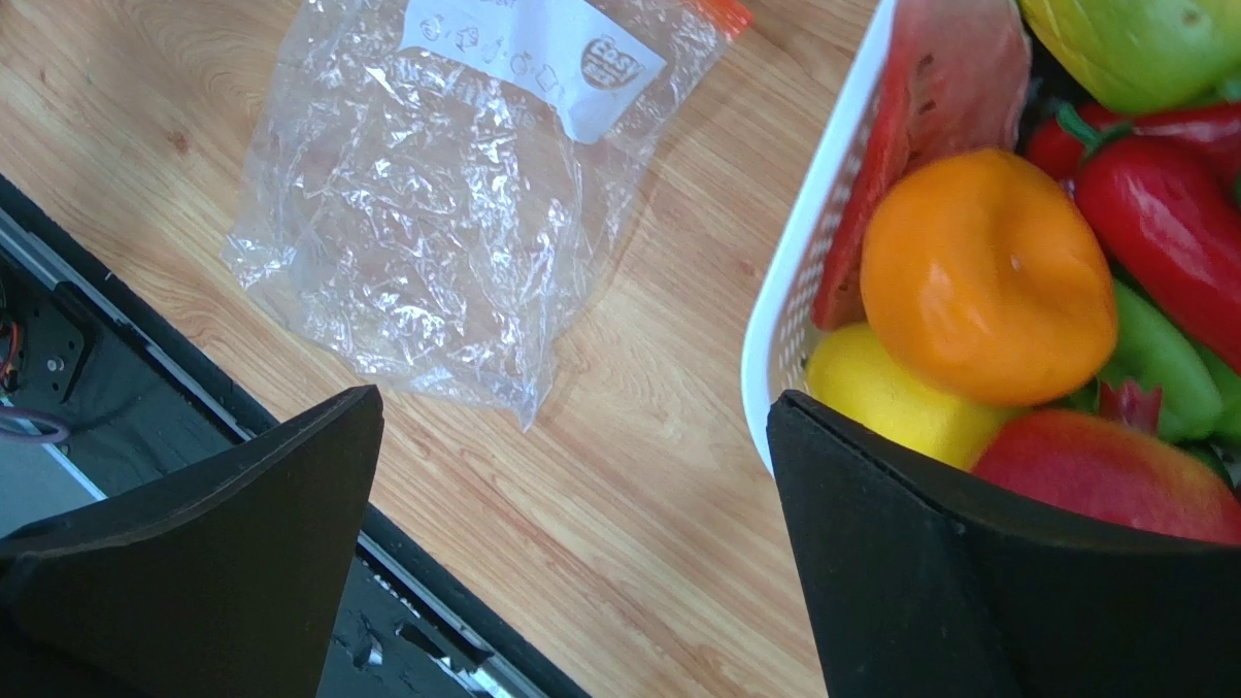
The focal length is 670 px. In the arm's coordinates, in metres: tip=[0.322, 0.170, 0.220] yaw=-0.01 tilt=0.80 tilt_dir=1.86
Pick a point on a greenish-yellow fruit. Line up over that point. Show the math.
Greenish-yellow fruit: at (1133, 15)
Where the gripper would land: (691, 310)
Error right in the picture ≈ 0.132 m
Error up in the picture ≈ 0.095 m
Picture right, in the arm's axes = (cos(yaw), sin(yaw)) = (cos(-0.01), sin(-0.01)) = (1.000, -0.010)
Picture up, in the arm's axes = (-sin(yaw), cos(yaw)) = (0.010, 1.000)
Move = error right × picture right + error up × picture up = 0.132 × (1.000, -0.010) + 0.095 × (0.010, 1.000) = (0.133, 0.094) m
New position = tip + move = (0.322, 0.170) + (0.133, 0.094) = (0.455, 0.264) m
Length of the move = √(0.133² + 0.094²) = 0.163 m
Lined up before moving (within 0.02 m)? 0.163 ≥ 0.02, so no
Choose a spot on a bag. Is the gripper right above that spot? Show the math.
Bag: at (487, 75)
Where the gripper would land: (691, 310)
Error right in the picture ≈ -0.095 m
Error up in the picture ≈ 0.116 m
Picture right, in the arm's axes = (cos(yaw), sin(yaw)) = (cos(-0.01), sin(-0.01)) = (1.000, -0.010)
Picture up, in the arm's axes = (-sin(yaw), cos(yaw)) = (0.010, 1.000)
Move = error right × picture right + error up × picture up = -0.095 × (1.000, -0.010) + 0.116 × (0.010, 1.000) = (-0.094, 0.117) m
New position = tip + move = (0.322, 0.170) + (-0.094, 0.117) = (0.228, 0.287) m
Length of the move = √((-0.094)² + 0.117²) = 0.150 m
Lined up (within 0.02 m)? 0.150 ≥ 0.02, so no
